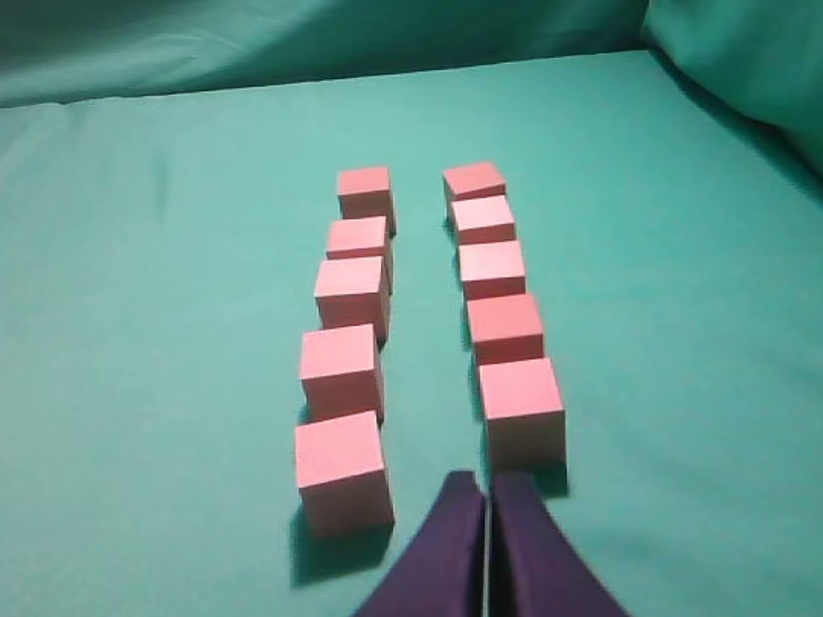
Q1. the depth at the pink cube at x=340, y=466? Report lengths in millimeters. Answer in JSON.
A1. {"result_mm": 254}

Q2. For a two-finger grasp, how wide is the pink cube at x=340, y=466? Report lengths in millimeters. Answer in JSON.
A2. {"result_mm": 29}

